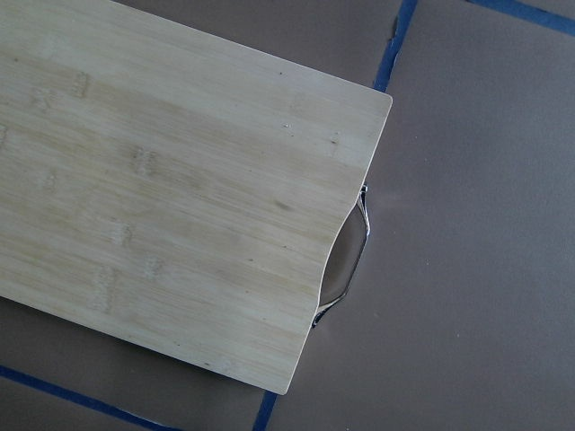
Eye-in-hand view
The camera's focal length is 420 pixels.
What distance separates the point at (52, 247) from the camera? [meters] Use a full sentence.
The camera sees the point at (52, 247) at a depth of 0.318 metres.

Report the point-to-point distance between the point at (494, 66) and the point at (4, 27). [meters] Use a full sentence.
The straight-line distance between the point at (494, 66) and the point at (4, 27) is 0.361 metres.

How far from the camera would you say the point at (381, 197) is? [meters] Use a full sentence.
The range from the camera to the point at (381, 197) is 0.315 metres.

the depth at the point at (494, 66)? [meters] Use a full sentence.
The point at (494, 66) sits 0.301 metres from the camera.

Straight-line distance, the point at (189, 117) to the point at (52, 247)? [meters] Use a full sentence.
The distance of the point at (189, 117) from the point at (52, 247) is about 0.145 metres.

